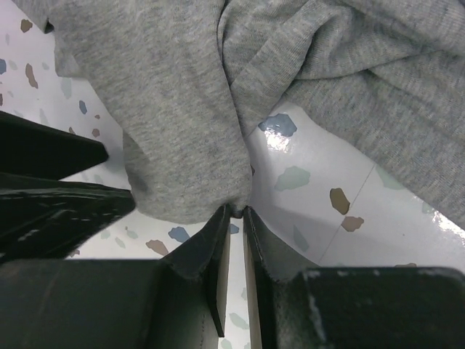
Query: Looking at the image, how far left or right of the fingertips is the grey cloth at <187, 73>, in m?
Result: 0.023 metres left
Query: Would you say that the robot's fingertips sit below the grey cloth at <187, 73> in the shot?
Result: yes
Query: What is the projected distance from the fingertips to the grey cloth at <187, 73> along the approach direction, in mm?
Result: roughly 43 millimetres
